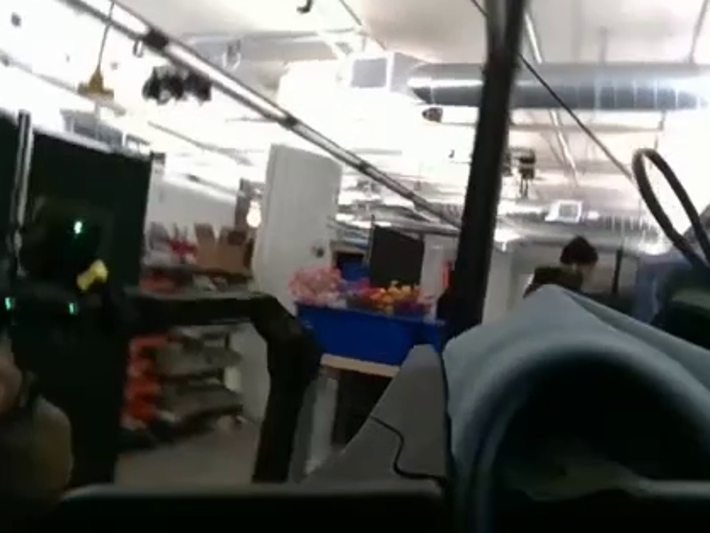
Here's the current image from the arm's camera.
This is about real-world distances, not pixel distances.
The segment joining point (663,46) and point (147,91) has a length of 323 centimeters.
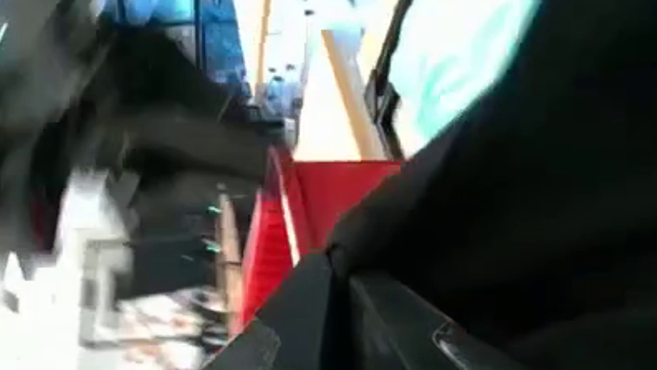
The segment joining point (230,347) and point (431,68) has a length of 44 centimeters.
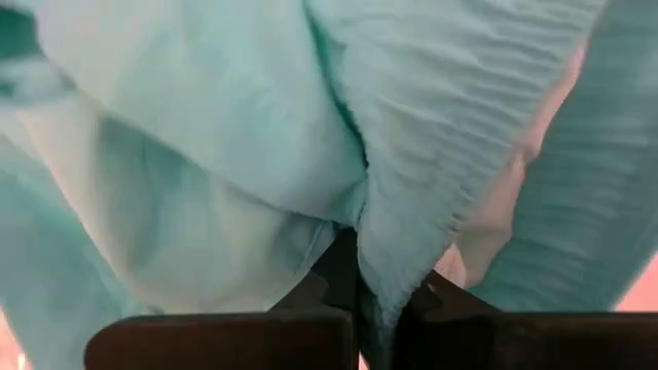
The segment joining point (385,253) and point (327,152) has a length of 4 centimeters.
